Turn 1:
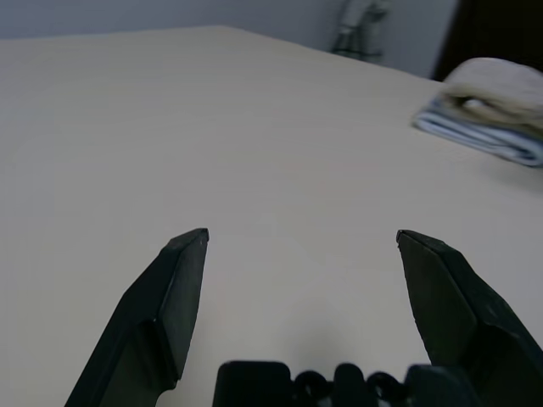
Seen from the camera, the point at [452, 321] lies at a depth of 8.2 centimetres.
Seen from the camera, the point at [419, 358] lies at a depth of 20.1 centimetres.
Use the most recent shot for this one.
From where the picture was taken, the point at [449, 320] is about 8.4 centimetres away.
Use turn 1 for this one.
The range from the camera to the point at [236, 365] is 6.4 centimetres.
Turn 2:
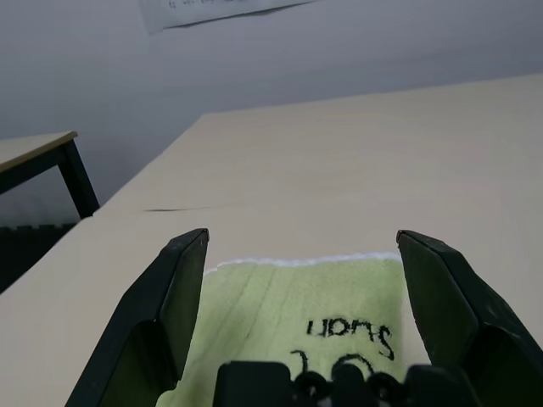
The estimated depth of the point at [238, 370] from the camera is 6.1 centimetres.
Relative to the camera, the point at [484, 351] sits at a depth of 7.4 centimetres.
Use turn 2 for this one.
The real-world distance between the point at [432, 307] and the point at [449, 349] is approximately 1.3 centimetres.
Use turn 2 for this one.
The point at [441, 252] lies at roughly 9.4 centimetres from the camera.
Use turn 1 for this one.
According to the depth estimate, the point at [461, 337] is 7.7 centimetres from the camera.
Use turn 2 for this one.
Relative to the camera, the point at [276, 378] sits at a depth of 6.0 centimetres.
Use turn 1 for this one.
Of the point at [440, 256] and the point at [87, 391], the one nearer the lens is the point at [87, 391].
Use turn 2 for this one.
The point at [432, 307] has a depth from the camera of 9.3 centimetres.
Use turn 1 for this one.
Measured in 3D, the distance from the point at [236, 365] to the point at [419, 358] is 18.0 centimetres.
